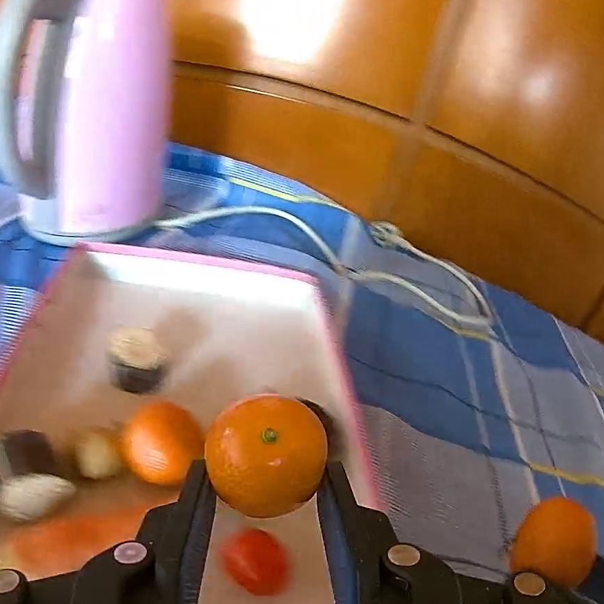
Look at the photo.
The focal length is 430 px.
[request] Is the width of the orange located at <266, 448> under 7 cm? Return JSON.
[reply] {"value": true}
[request] which way does the red tomato located at <258, 563> move in the image to get to the blue checked cloth located at <500, 435>, up or down? Return JSON.
[reply] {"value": "up"}
[request] Toward the orange located at <266, 448>, how far does the red tomato located at <258, 563> need to go in each camera direction: left/right, up/down, forward/back? Measure in cm. Positive means right and down and forward. Return JSON.
[reply] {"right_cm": 0, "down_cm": -6, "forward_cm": -6}
